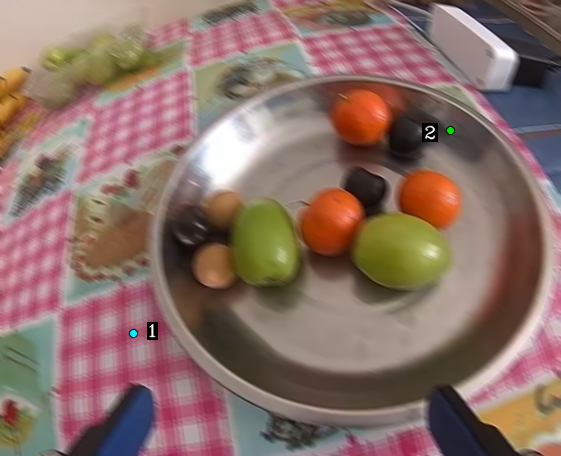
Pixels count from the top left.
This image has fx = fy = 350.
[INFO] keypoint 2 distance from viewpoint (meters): 0.216
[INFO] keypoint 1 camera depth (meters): 0.194
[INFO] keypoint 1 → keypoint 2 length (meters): 0.251
